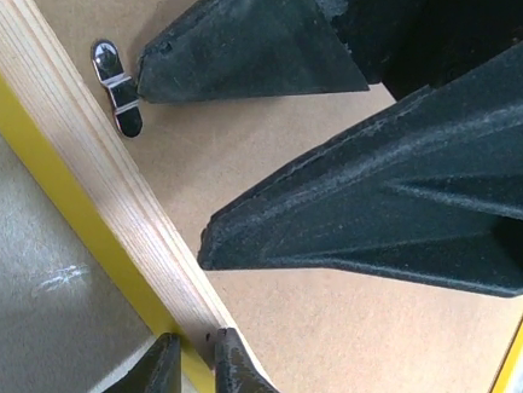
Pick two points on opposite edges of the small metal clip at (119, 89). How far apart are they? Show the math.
Actual span ≈ 2.4 cm
Opposite edges: (100, 40), (137, 135)
Apparent span = √((137 - 100)² + (135 - 40)²) = 102 px
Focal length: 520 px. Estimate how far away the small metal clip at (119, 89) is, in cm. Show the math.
Distance from the camera = focal length × actual span / apparent span = 520 × 2.4 / 102 = 12.2 cm
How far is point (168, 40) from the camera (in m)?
0.119
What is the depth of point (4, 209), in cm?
12.0
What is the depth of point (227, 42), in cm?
12.3
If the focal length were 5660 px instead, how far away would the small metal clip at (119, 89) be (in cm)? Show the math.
Distance from the camera = focal length × actual span / apparent span = 5660 × 2.4 / 102 = 133.2 cm
